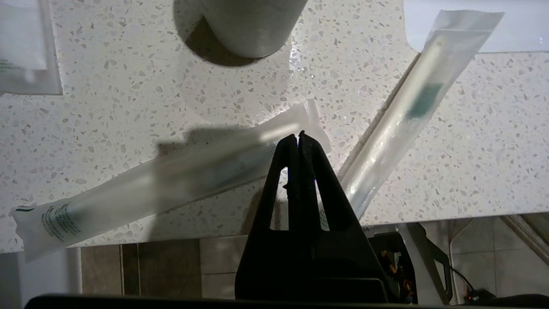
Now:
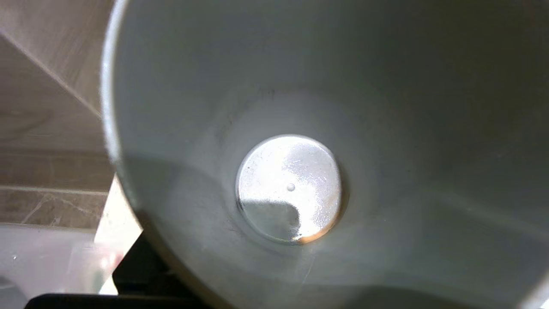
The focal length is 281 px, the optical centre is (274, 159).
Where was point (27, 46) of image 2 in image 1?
out of view
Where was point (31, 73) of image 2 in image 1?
out of view
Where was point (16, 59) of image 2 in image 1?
out of view
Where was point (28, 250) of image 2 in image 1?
out of view
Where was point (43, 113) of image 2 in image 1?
out of view
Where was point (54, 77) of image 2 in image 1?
out of view
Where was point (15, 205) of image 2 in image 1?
out of view
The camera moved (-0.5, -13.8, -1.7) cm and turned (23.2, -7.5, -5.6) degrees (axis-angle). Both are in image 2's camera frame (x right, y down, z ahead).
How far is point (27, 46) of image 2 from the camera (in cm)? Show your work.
Same point in image 1: out of view, so can't triangulate
Estimated depth ≈ 18.7 cm
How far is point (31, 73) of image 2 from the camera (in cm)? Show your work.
Same point in image 1: out of view, so can't triangulate
Estimated depth ≈ 20.8 cm
